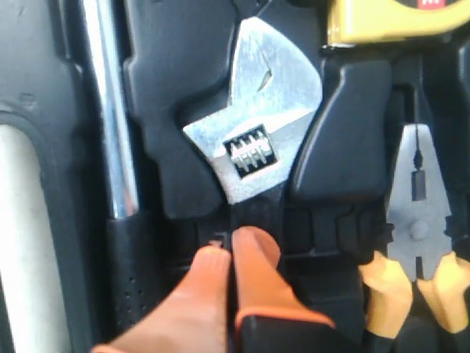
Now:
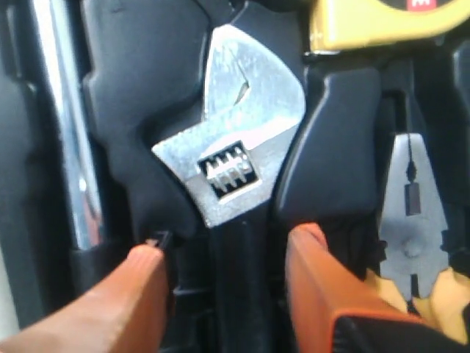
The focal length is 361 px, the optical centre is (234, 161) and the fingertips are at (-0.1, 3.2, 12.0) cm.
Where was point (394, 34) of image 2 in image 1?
[405, 30]
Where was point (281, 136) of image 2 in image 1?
[299, 121]
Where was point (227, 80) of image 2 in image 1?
[252, 68]
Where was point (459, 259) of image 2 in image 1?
[462, 245]
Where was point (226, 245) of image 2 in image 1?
[246, 221]
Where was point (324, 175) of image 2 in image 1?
[338, 159]
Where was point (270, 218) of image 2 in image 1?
[287, 198]
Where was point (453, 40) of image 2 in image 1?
[459, 38]
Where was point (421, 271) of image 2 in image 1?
[426, 254]
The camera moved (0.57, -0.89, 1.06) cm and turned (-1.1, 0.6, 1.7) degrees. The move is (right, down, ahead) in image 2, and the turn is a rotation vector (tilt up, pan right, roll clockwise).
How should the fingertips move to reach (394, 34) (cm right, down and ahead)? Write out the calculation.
Same point in image 1: (405, 30)
Lens distortion: small
Corrected for the turn = (405, 30) rotated by (1.1, -0.6, -1.7) degrees = (398, 18)
Shift in y = 18 - 34 = -16 px
Pixels from centre = 18 - 161 = -143 px
Depth = (focal length · move down - pixels from centre · move ahead) / shift = (361 · (-0.89) - (-143) · 1.06) / (-16) = (-321.29 - (-151.58)) / (-16) = -169.71 / (-16) = 10.6 cm
Right of the camera = (x - centre x) · depth / focal length = (394 - 234) · 10.6 / 361 = 4.7 cm
Down from the camera = (y - centre y) · depth / focal length = (34 - 161) · 10.6 / 361 = -3.7 cm
From the fingertips = (right, down, depth) - fingertips = (4.7, -3.7, 10.6) - (-0.1, 3.2, 12.0) = (4.8, -6.9, -1.4) cm
Is that point where the fingertips would close? no
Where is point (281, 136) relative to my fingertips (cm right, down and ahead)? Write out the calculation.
Same point in image 1: (299, 121)
Lens distortion: small
Corrected for the turn = (299, 121) rotated by (1.1, -0.6, -1.7) degrees = (294, 112)
Shift in y = 112 - 136 = -24 px
Pixels from centre = 112 - 161 = -49 px
Depth = (focal length · move down - pixels from centre · move ahead) / shift = (361 · (-0.89) - (-49) · 1.06) / (-24) = (-321.29 - (-51.94)) / (-24) = -269.35 / (-24) = 11.2 cm
Right of the camera = (x - centre x) · depth / focal length = (281 - 234) · 11.2 / 361 = 1.5 cm
Down from the camera = (y - centre y) · depth / focal length = (136 - 161) · 11.2 / 361 = -0.8 cm
From the fingertips = (right, down, depth) - fingertips = (1.5, -0.8, 11.2) - (-0.1, 3.2, 12.0) = (1.6, -4.0, -0.8) cm
Is that point where the fingertips would close? no
